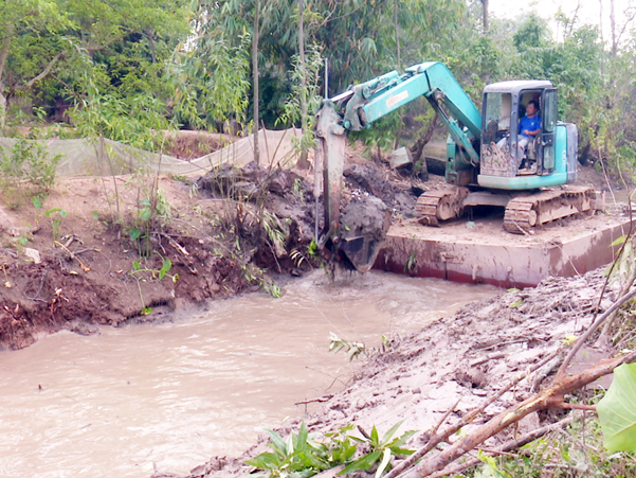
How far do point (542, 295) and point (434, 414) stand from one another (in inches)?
117

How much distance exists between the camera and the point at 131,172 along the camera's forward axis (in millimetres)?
9497

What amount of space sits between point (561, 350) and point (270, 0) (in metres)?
10.3

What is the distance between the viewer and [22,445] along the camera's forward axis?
520 centimetres

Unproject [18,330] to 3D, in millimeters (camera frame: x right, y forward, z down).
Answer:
(-3469, 7400, 1057)

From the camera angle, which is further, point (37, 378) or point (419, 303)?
point (419, 303)

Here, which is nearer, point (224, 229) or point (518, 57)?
point (224, 229)

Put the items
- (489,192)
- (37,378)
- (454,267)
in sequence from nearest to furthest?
(37,378), (454,267), (489,192)

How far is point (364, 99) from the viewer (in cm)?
862

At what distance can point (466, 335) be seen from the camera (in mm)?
5483

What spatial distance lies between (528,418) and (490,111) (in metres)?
7.86

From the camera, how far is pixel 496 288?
9.01 m

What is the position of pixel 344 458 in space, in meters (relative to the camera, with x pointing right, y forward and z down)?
(0.13, 2.99, 1.06)

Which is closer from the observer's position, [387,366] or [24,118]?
[387,366]

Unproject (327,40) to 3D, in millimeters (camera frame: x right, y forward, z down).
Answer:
(219, 13839, -4422)

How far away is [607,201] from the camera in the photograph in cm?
1556

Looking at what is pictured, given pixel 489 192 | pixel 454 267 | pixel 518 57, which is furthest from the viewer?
pixel 518 57

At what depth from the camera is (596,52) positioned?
635 inches

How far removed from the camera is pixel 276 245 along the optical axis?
958 centimetres

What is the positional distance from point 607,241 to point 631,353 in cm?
876

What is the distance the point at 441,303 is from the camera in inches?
339

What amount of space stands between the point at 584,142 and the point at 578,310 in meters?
15.1

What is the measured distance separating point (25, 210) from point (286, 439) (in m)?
6.09
